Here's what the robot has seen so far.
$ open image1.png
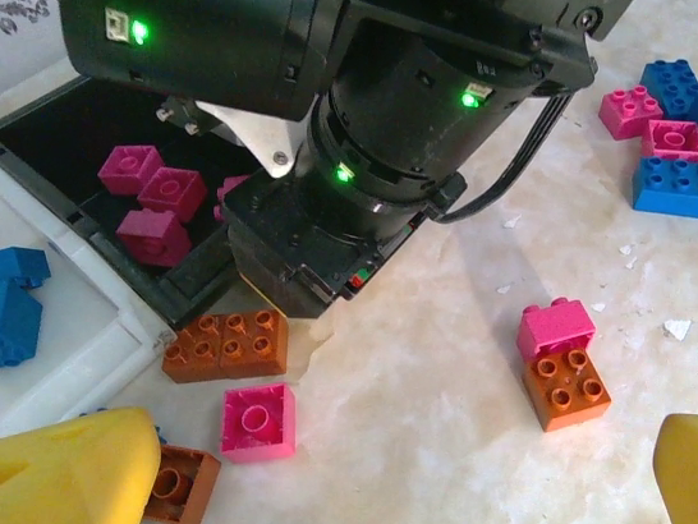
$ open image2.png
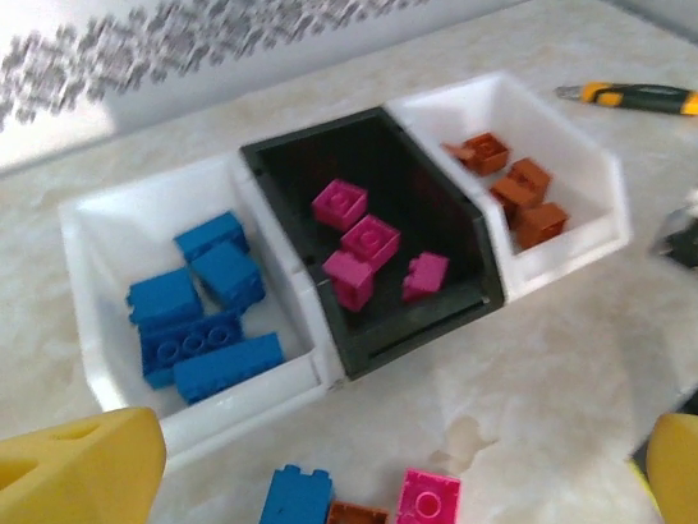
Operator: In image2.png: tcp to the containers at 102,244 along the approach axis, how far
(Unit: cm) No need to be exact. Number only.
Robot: 23
